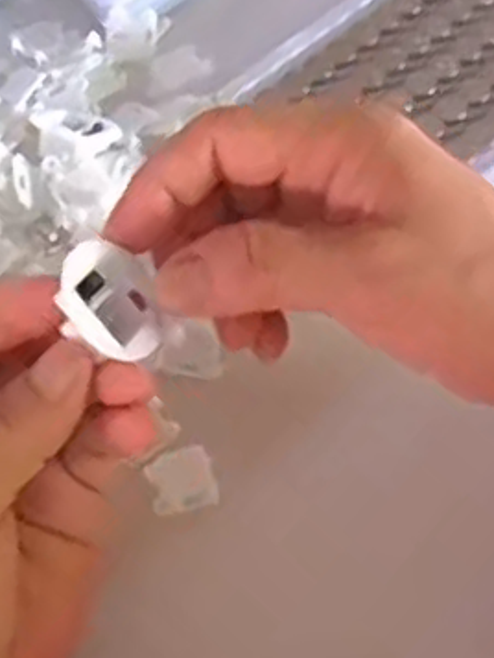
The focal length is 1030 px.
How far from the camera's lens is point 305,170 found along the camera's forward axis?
26.9 centimetres

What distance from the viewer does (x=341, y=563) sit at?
0.334 meters

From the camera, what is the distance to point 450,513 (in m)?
0.331

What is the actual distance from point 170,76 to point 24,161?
0.225 ft

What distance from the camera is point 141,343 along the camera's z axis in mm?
271

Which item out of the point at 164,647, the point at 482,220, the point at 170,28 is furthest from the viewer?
the point at 170,28

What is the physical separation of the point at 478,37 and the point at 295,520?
0.193 meters

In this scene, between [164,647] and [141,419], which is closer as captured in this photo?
[141,419]

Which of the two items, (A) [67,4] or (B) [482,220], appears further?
(A) [67,4]

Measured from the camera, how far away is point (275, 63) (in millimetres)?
390

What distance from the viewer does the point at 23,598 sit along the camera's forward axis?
0.925ft

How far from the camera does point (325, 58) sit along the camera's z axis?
38.7cm

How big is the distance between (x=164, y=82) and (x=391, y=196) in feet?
0.575

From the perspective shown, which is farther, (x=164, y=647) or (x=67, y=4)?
(x=67, y=4)

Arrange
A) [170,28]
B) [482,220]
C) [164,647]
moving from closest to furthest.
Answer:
[482,220] → [164,647] → [170,28]

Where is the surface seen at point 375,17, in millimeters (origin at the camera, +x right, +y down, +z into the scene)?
(49, -118, 395)

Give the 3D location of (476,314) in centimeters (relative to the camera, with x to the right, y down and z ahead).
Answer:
(5.7, -0.4, 25.6)

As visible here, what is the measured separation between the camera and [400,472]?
333 millimetres

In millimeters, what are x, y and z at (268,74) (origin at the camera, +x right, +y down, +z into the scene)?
(8, -95, 388)

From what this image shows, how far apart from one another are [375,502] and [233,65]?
0.598ft

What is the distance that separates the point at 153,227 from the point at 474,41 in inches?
6.86

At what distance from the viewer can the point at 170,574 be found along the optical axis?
0.325 metres
